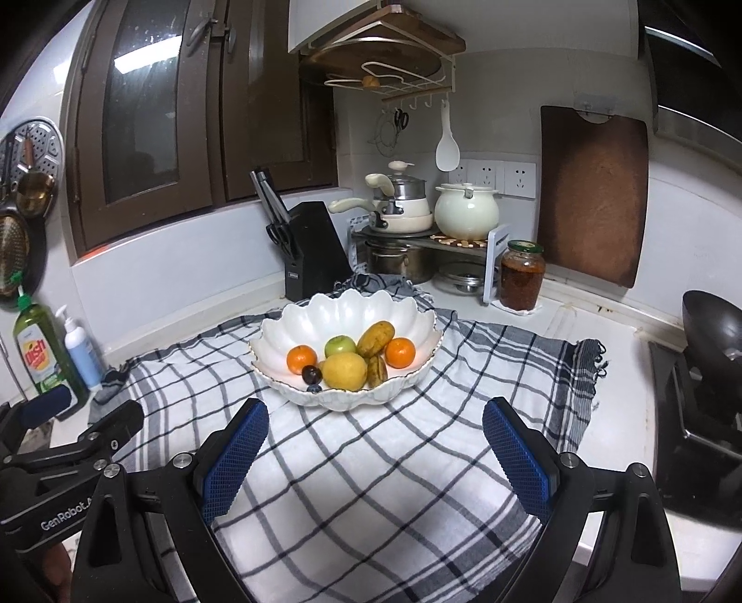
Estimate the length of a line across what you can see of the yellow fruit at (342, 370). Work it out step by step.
Physical span: about 6.1 cm
Edge pixels: (322, 367), (367, 374)
Apparent span = sqrt((367 - 322)^2 + (374 - 367)^2) = 46 px
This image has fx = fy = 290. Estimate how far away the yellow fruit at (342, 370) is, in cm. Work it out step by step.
Depth = focal length * physical span / apparent span = 290 * 6.1 / 46 = 38.5 cm
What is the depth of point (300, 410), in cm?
36.5
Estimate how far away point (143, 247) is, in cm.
44.2
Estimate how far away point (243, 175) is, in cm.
61.2
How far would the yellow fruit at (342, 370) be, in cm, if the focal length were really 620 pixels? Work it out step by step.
Depth = focal length * physical span / apparent span = 620 * 6.1 / 46 = 82.2 cm
